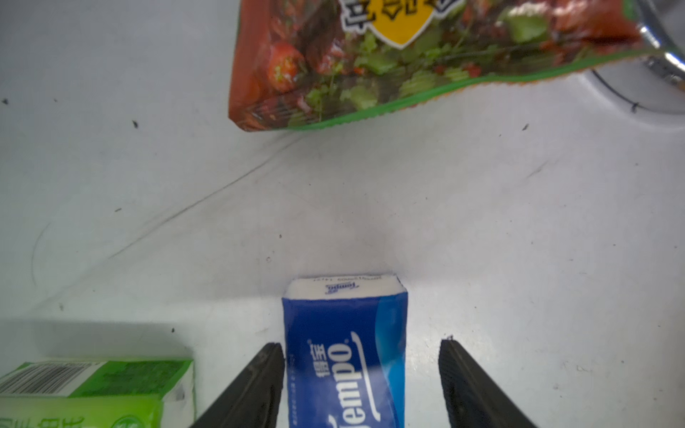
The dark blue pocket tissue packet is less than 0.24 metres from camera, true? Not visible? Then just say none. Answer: yep
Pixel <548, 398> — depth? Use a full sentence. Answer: The estimated depth of pixel <548, 398> from the camera is 0.134 metres.
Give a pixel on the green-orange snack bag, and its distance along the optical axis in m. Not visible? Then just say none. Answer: <407, 56>, 0.074 metres
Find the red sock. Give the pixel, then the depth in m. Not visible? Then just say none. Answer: none
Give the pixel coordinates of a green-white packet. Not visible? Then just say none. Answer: <93, 392>
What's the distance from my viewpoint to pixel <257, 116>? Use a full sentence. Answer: Pixel <257, 116> is at a depth of 0.090 metres.
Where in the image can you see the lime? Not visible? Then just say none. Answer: none
